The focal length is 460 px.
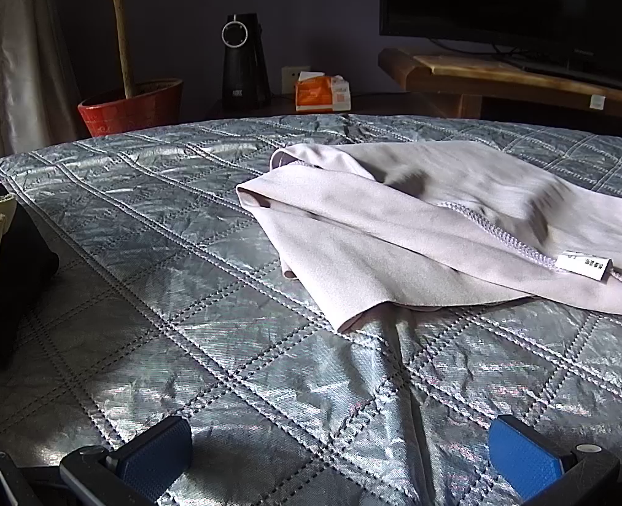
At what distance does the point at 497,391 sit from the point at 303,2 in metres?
1.250

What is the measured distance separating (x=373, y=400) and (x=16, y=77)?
1.131 m

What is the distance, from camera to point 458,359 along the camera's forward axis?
174mm

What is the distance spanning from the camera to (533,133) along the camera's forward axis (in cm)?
44.7

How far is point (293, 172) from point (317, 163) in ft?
0.065

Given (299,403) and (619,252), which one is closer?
(299,403)

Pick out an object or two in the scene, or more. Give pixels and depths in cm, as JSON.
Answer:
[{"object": "pale garment", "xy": [465, 232], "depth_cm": 22.2}]

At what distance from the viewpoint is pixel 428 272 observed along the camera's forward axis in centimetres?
21.1

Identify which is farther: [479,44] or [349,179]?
[479,44]

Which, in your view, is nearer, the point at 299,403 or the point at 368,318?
the point at 299,403

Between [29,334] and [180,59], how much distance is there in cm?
118.8

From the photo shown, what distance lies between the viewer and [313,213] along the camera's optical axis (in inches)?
9.92

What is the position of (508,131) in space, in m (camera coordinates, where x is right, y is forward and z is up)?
(0.207, 0.445, 0.135)

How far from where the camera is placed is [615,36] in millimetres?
900

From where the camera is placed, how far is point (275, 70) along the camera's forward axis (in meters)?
1.234

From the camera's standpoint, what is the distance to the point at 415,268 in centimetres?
21.3

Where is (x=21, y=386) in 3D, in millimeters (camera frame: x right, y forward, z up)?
(-130, 168, -54)

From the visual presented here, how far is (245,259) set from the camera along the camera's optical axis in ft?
0.805
